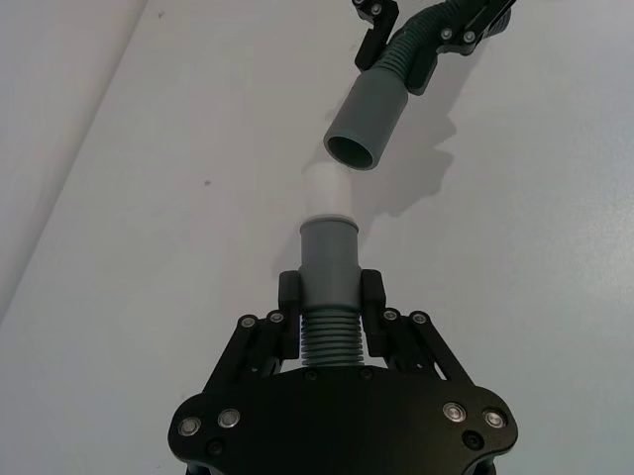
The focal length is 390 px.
Question: Please tell me whether the spot at column 324, row 231 or the spot at column 208, row 433 is farther from the camera.
Answer: The spot at column 324, row 231.

Question: camera to the spot at column 268, row 346 distance pls
Use cm.
Answer: 12.1 cm.

Question: What depth does the camera see the spot at column 352, row 416 at, in cm?
Answer: 8.8 cm.

Question: Does the camera see the spot at column 394, row 418 from a shorter distance than the spot at column 352, row 254? Return a boolean.
Answer: True

Question: How far away does the spot at column 353, row 293 sit from the point where this was shot, in cm?
Answer: 14.3 cm.

Question: What is the direct line distance between the spot at column 324, row 231 and the spot at column 353, row 293, in cm?
Answer: 2.6 cm.

